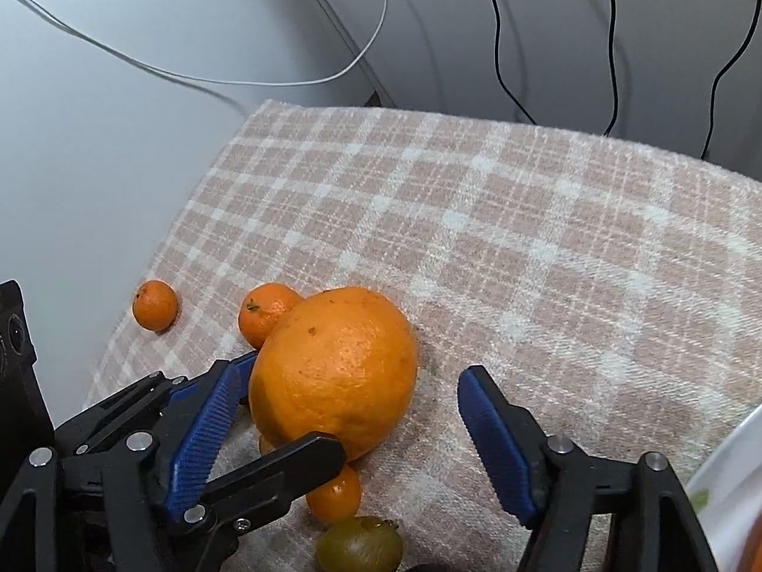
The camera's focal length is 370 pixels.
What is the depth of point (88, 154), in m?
0.254
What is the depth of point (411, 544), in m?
0.120
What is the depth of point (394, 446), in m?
0.145
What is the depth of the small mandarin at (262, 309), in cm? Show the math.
Real span ≈ 3.4 cm
Edge pixels: (242, 334), (284, 285)
Apparent span = √((284 − 242)² + (334 − 285)²) = 65 px
Depth = focal length × real span / apparent span = 370 × 3.4 / 65 = 19.4 cm
